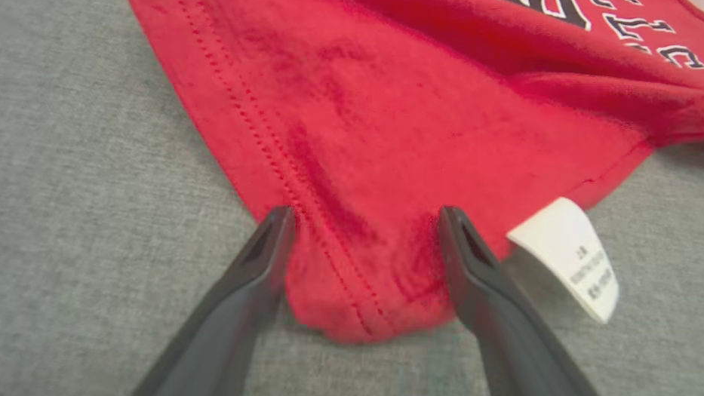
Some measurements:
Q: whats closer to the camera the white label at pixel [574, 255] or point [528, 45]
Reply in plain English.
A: The white label at pixel [574, 255] is nearer.
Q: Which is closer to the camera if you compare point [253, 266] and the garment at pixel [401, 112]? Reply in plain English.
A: The nearer one is point [253, 266].
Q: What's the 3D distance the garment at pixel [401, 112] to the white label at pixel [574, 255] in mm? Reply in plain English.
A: They're about 68 mm apart.
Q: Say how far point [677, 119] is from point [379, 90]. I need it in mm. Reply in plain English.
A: 125 mm
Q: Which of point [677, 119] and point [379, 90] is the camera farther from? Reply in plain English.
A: It's point [677, 119].
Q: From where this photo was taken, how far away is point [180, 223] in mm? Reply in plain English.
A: I'd say 99 mm.
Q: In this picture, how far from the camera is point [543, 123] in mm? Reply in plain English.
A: Maybe 140 mm.
